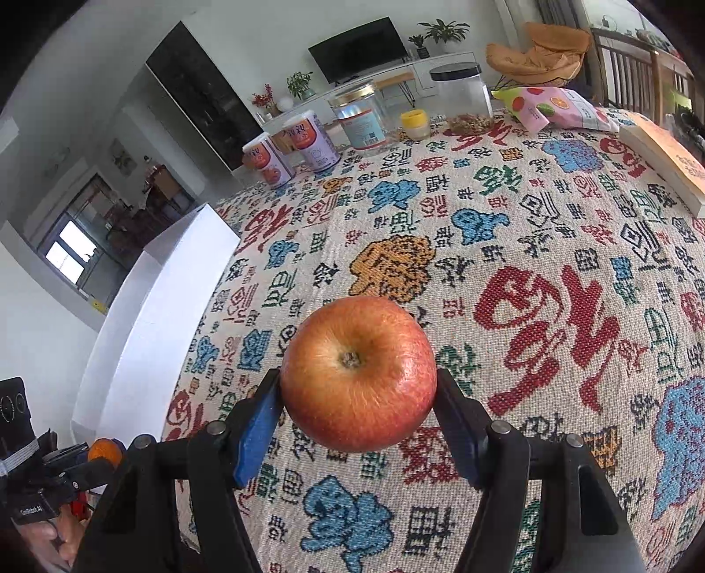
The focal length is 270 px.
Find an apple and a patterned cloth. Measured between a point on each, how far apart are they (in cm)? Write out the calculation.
Apple: at (358, 365), depth ≈ 9.0 cm
Patterned cloth: at (547, 263), depth ≈ 18.5 cm
Gap across the image ≈ 16.8 cm
Depth gap = 18.5 - 9.0 = 9.5 cm
Straight-line distance = sqrt(gap across the image^2 + depth gap^2) = sqrt(16.8^2 + 9.5^2) = 19.3 cm
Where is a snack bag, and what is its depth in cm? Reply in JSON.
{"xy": [537, 108], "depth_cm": 25.2}
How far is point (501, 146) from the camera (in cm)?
30.1
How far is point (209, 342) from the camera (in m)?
0.332
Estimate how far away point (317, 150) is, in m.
0.439
